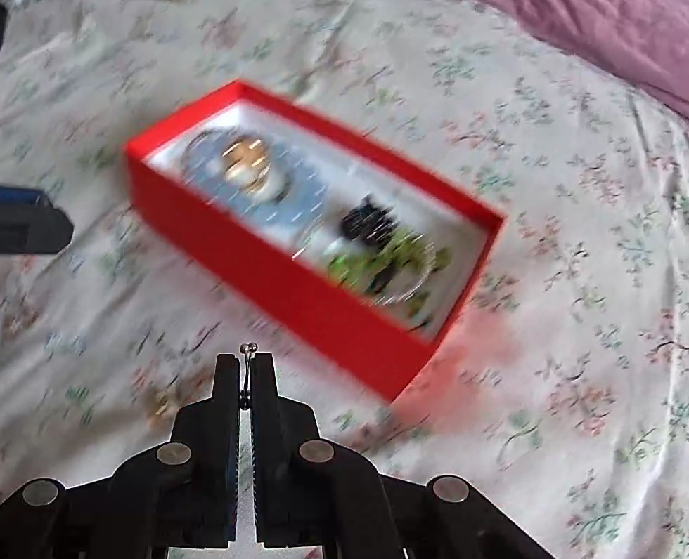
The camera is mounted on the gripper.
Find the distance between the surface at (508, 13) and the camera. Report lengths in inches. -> The surface at (508, 13) is at a depth of 19.2 inches.
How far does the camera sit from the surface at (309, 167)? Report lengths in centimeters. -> Along the camera's viewing axis, the surface at (309, 167) is 22.6 centimeters out.
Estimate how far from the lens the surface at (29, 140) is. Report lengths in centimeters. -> Relative to the camera, the surface at (29, 140) sits at a depth of 26.3 centimeters.
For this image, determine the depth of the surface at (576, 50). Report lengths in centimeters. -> The range from the camera to the surface at (576, 50) is 48.0 centimeters.
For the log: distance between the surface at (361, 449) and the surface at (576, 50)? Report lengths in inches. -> A straight line from the surface at (361, 449) to the surface at (576, 50) would be 23.1 inches long.
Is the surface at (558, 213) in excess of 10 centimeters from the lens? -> Yes
